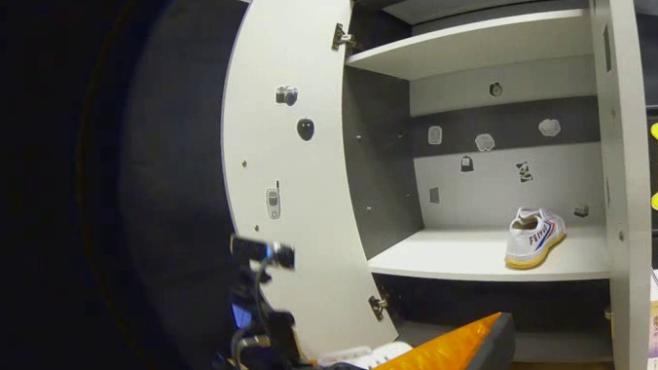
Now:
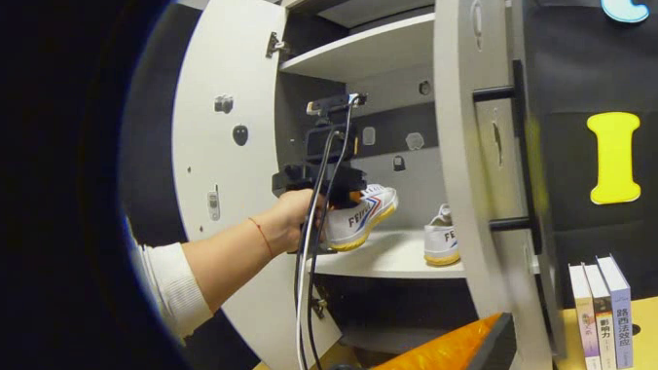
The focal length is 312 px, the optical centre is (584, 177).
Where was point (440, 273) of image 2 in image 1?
[518, 276]
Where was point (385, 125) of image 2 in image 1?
[453, 125]
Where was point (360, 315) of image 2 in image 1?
[418, 317]
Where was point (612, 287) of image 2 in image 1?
out of view
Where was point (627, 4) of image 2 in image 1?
out of view
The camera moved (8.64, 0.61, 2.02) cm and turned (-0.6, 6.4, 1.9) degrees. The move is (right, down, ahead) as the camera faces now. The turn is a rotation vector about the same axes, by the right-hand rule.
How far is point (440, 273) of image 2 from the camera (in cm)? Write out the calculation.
In image 1: (518, 276)
Lens distortion: too large to triangulate
Estimated depth ≈ 44.3 cm
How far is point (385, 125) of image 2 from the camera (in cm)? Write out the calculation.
In image 1: (453, 125)
Lens distortion: too large to triangulate
Estimated depth ≈ 65.6 cm
